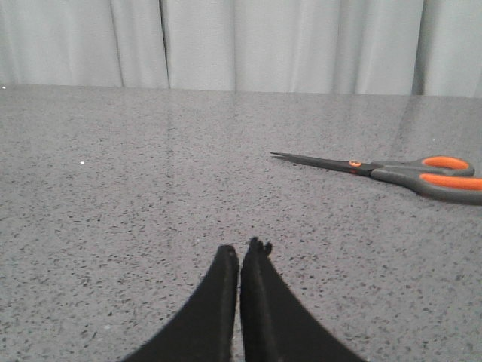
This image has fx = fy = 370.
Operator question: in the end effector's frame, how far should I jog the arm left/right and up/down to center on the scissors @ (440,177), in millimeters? right: 173 millimeters, down: 49 millimeters
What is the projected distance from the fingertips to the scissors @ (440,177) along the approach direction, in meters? 0.196 meters
